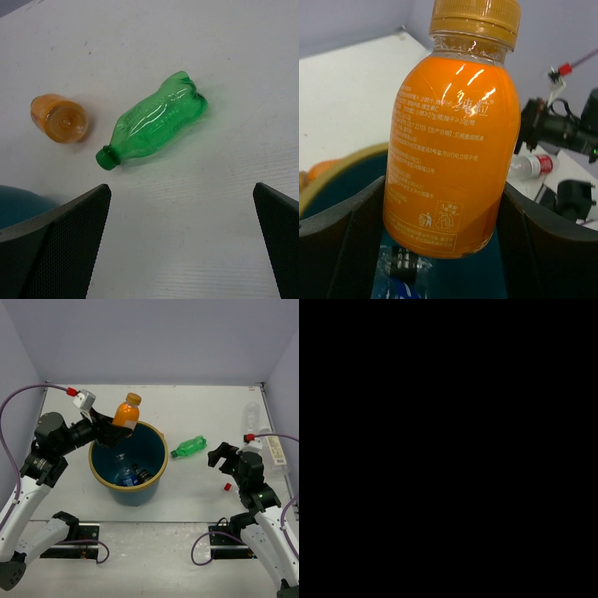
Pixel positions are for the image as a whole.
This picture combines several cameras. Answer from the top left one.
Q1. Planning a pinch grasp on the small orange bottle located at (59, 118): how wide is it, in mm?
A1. I'd estimate 59 mm.

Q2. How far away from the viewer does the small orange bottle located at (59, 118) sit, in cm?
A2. 33.9 cm or so.

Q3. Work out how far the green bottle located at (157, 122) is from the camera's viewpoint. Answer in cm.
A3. About 29.4 cm.

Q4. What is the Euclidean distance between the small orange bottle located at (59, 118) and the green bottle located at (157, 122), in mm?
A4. Close to 150 mm.

